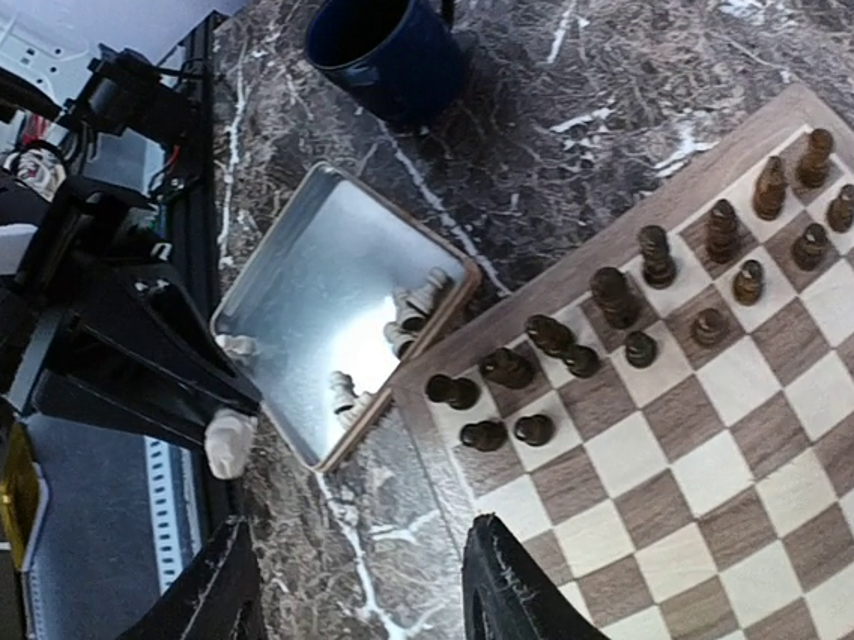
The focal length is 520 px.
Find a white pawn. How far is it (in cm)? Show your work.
Pixel: (424, 298)
Opposite edges: (417, 308), (442, 271)
Apparent span = √((442 - 417)² + (308 - 271)²) = 45 px
Physical span ≈ 2.7 cm
Depth = focal length · physical span / apparent span = 520 · 2.7 / 45 = 31.2 cm
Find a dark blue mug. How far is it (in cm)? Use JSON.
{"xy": [384, 8], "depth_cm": 33.0}
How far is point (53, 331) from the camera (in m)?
0.15
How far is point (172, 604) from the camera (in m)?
0.06
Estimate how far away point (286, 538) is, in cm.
32.7
